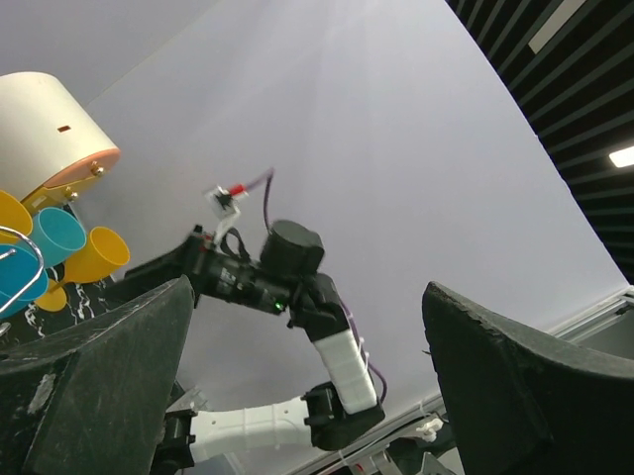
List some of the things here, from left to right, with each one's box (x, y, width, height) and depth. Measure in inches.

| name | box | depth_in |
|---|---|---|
| white cylindrical container | [0, 72, 120, 141] | 24.0 |
| blue plastic cup | [18, 207, 68, 61] | 24.6 |
| yellow plastic cup | [63, 227, 67, 57] | 27.8 |

